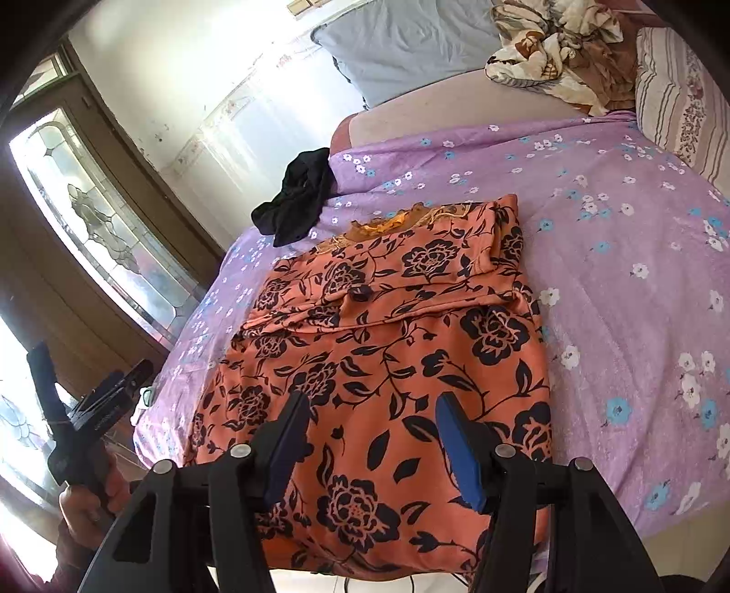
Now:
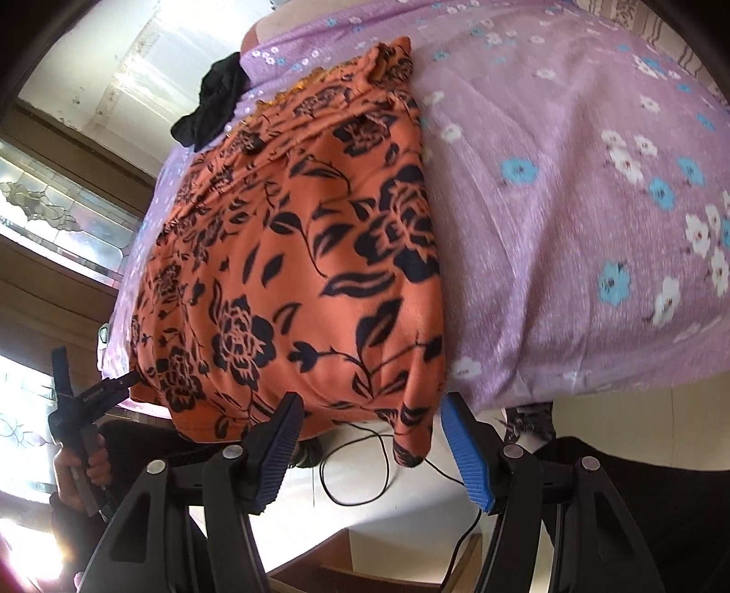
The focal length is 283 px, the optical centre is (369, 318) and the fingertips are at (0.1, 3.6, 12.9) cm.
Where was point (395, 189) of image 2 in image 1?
[530, 426]
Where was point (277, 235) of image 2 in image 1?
[411, 437]
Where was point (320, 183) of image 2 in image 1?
[459, 395]
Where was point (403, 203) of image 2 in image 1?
[535, 442]
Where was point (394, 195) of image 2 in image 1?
[528, 432]
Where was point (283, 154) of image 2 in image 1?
[398, 320]
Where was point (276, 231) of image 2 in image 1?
[411, 433]
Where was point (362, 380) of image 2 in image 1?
[471, 563]
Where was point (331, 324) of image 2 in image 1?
[456, 524]
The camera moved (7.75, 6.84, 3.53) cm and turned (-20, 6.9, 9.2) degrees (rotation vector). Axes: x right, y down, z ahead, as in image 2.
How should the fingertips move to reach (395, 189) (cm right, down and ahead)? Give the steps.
In image 1: (530, 426)
Lens distortion: too large to triangulate
Estimated depth: about 14.5 cm
Right of the camera: about 1.5 cm
Down from the camera: about -7.2 cm
Offset = (right, down, depth) - fingertips = (1.5, -7.2, 14.5) - (0.1, 3.6, 12.9) = (1.4, -10.8, 1.6) cm
Would closing now pinch that exact spot? no
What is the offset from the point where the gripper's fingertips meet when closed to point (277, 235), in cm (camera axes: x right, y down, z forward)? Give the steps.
In image 1: (411, 437)
Lens distortion: too large to triangulate
Estimated depth: about 17.6 cm
Right of the camera: about -6.1 cm
Down from the camera: about -5.6 cm
Offset = (right, down, depth) - fingertips = (-6.1, -5.6, 17.6) - (0.1, 3.6, 12.9) = (-6.2, -9.2, 4.7) cm
Would closing now pinch that exact spot? no
